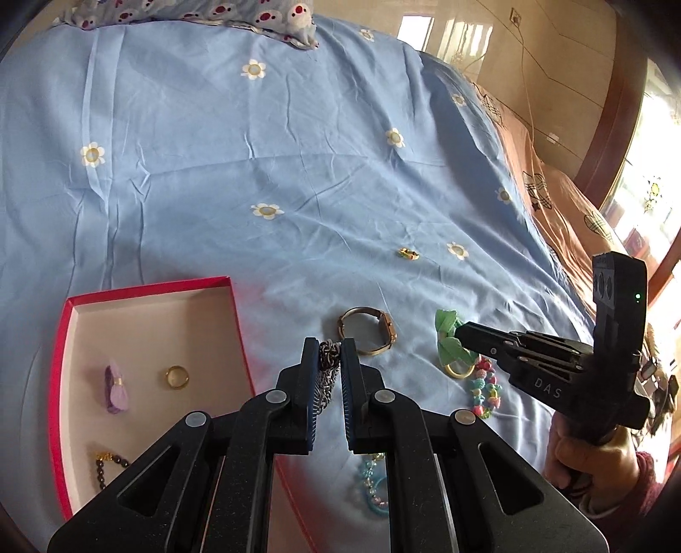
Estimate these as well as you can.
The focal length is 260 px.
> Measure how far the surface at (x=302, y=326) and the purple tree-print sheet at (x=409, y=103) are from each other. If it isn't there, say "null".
null
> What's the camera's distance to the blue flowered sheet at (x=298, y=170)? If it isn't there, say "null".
43.9 centimeters
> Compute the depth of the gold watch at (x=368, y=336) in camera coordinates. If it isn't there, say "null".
28.3 centimeters
